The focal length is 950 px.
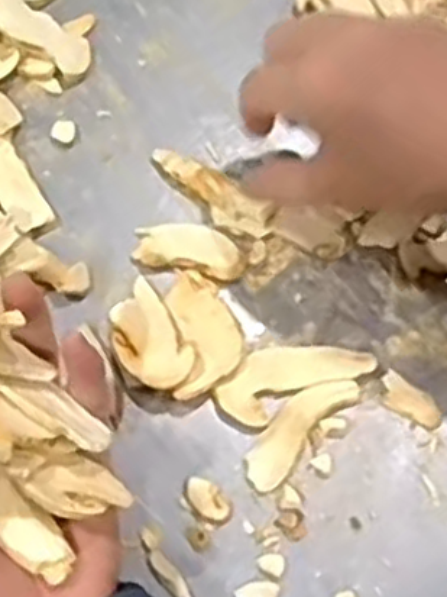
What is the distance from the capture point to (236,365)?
41.3 cm

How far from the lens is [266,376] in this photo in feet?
1.359

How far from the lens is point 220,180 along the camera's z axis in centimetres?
44.6

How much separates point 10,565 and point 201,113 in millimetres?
248

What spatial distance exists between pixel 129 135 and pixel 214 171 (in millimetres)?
51

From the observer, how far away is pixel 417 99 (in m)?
0.355

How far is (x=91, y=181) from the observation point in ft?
1.482

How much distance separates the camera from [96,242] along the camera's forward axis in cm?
43.6

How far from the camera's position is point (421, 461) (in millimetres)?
406

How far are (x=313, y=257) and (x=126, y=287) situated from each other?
87 mm

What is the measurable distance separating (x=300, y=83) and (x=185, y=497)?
172mm

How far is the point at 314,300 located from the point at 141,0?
0.631 feet

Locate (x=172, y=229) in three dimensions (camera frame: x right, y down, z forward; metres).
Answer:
(-0.024, -0.032, 0.439)

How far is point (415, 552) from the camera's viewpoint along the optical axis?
392 mm

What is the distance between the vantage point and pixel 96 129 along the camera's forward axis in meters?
0.464

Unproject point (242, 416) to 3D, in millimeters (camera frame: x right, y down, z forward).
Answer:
(7, 49, 407)

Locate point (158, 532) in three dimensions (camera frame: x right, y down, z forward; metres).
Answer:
(-0.027, 0.093, 0.386)

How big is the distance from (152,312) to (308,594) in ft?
0.428
